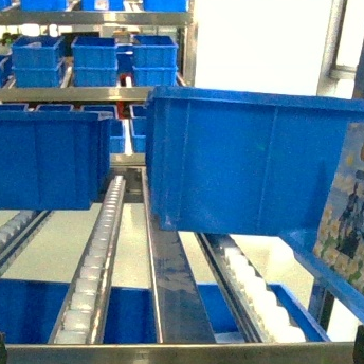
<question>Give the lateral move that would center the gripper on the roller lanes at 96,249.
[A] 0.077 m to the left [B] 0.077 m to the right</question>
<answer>A</answer>
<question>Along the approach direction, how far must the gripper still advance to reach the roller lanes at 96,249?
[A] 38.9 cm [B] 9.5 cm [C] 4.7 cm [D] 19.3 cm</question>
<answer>A</answer>
